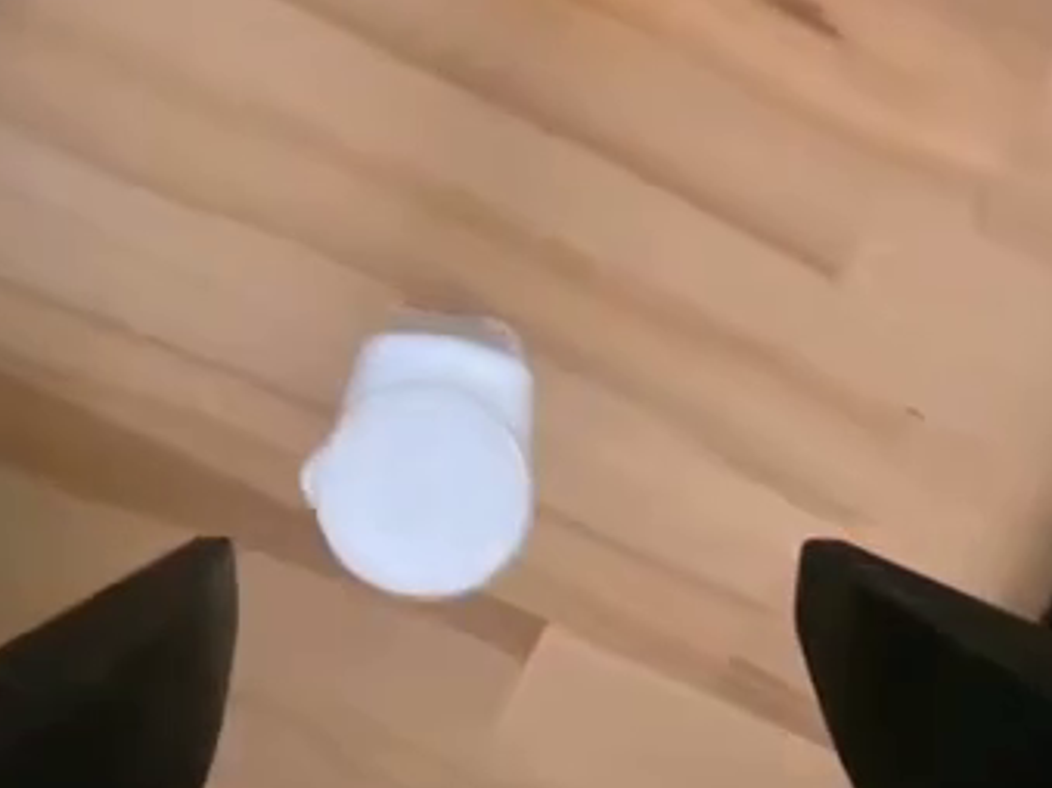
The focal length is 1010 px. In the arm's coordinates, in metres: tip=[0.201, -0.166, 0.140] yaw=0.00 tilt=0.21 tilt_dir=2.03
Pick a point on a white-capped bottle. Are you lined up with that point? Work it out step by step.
White-capped bottle: pixel (426, 463)
Going straight down, the gripper lands at: (525, 446)
Offset right in the picture ≈ -0.017 m
Offset up in the picture ≈ -0.003 m
Picture right, in the arm's axes = (cos(yaw), sin(yaw)) = (cos(0.00), sin(0.00)) = (1.000, 0.000)
Picture up, in the arm's axes = (-sin(yaw), cos(yaw)) = (0.000, 1.000)
Move = offset right · picture right + offset up · picture up = -0.017 · (1.000, 0.000) + (-0.003) · (0.000, 1.000) = (-0.017, -0.003) m
Goal = tip + move = (0.201, -0.166) + (-0.017, -0.003) = (0.184, -0.169) m
Distance to move = √((-0.017)² + (-0.003)²) = 0.017 m
Lined up (within 0.02 m)? 0.017 < 0.02, so yes
